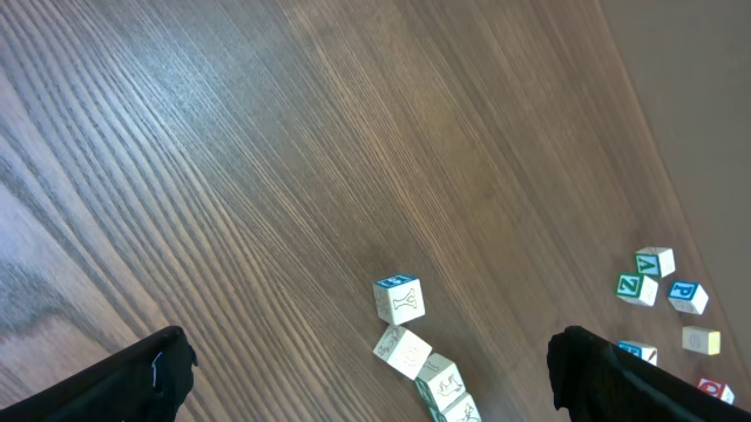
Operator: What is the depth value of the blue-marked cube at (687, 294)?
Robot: About 49.5 cm
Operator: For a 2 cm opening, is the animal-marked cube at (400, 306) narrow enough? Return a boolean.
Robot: False
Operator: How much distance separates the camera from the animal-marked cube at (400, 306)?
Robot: About 29.8 cm
